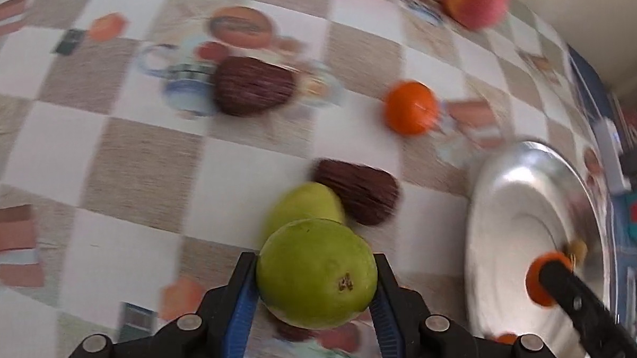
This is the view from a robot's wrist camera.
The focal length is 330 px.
Determine the physical width of the green fruit seen at 316,269.
A) 0.02 meters
B) 0.04 meters
B
depth of the green fruit seen at 316,269
A) 0.06 meters
B) 0.09 meters
B
